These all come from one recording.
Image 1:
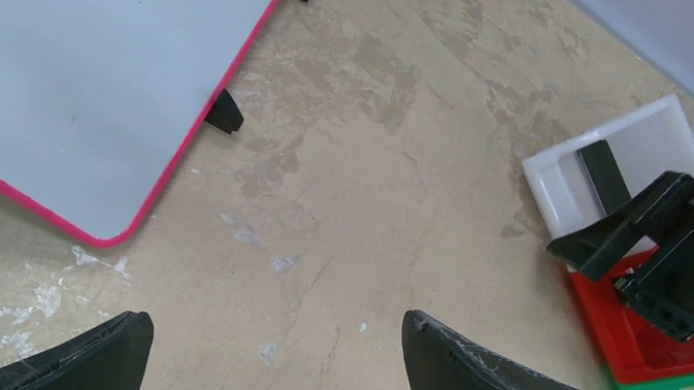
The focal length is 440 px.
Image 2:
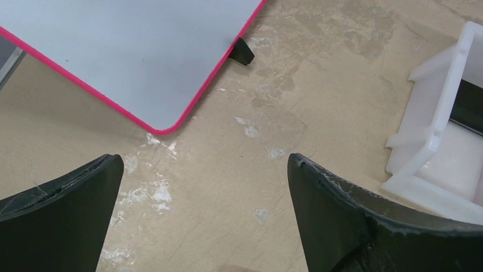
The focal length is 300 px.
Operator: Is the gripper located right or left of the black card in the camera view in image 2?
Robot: Left
